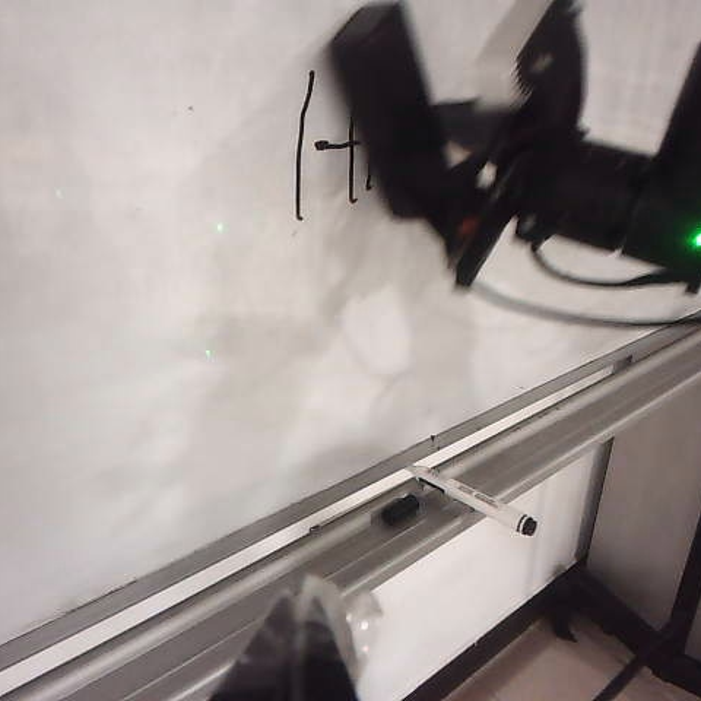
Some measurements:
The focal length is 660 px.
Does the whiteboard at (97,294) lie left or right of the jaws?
Left.
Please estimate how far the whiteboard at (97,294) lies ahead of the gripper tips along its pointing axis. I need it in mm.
251 mm along the approach axis.
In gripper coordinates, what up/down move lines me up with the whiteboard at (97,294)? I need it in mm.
You'd move 62 mm down.
